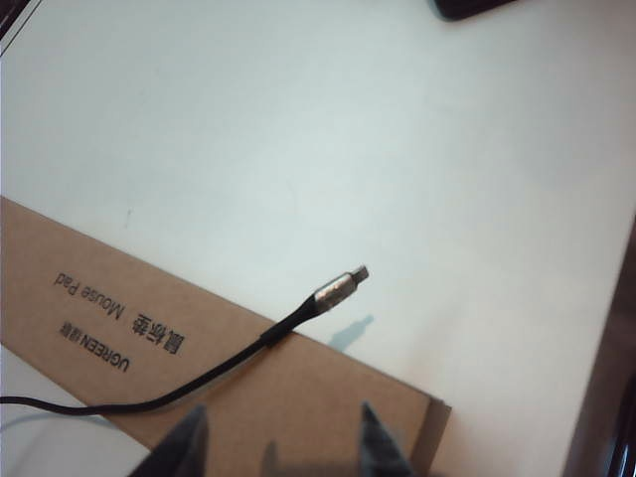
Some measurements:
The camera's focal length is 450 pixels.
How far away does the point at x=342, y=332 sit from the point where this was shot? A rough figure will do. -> 24 cm, roughly.
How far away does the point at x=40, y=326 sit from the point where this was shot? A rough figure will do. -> 22 cm, roughly.
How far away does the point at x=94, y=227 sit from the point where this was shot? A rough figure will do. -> 33 cm, roughly.
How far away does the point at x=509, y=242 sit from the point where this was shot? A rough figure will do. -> 24 cm, roughly.
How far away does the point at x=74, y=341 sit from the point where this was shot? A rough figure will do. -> 21 cm, roughly.
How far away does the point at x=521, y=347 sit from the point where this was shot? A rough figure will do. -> 22 cm, roughly.
